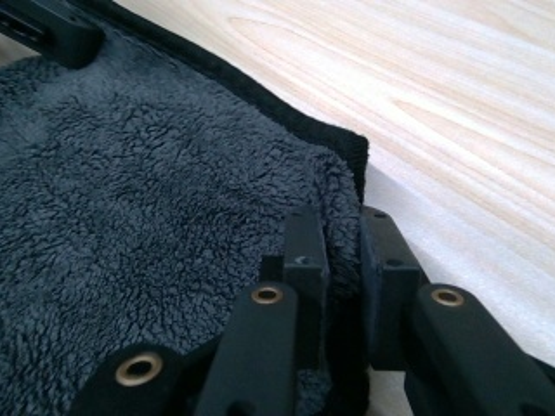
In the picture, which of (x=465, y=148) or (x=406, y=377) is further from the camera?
(x=465, y=148)

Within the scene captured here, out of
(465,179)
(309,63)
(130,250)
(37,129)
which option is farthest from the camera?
(309,63)

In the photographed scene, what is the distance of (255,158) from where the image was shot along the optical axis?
0.114 metres

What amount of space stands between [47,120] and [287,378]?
0.142 meters

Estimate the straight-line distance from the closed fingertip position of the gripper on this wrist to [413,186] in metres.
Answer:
0.036

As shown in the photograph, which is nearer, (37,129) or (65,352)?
(65,352)

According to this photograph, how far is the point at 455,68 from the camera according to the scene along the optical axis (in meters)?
0.149

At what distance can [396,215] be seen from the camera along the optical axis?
0.119 meters

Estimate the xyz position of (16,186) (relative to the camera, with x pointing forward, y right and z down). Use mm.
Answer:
(122, -82, -7)

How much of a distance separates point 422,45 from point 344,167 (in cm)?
9.7

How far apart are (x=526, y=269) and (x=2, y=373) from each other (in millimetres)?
134

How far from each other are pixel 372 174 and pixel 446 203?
0.026 m

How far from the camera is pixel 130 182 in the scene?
0.117 metres

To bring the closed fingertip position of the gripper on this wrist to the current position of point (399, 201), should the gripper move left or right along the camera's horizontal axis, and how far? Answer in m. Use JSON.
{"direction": "right", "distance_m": 0.025}

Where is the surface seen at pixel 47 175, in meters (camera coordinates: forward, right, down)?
(0.124, -0.073, -0.010)

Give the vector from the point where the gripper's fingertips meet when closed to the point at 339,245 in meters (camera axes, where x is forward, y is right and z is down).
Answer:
(-0.022, 0.000, 0.002)

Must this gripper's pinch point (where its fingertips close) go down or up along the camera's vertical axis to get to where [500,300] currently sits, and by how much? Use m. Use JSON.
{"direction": "down", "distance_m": 0.019}

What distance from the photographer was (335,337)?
83mm

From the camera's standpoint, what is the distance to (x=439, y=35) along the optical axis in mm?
160

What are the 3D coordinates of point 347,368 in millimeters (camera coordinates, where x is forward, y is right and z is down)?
(80, 15, 34)

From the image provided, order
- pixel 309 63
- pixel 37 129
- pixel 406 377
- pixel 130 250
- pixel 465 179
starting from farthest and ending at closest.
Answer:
pixel 309 63
pixel 37 129
pixel 465 179
pixel 130 250
pixel 406 377

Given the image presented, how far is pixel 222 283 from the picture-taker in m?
0.092

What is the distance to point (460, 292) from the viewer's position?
0.219ft

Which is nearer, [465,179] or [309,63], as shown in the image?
[465,179]

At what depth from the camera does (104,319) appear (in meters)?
0.090

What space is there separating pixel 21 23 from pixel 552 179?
0.201 meters

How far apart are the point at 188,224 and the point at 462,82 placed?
11.8cm
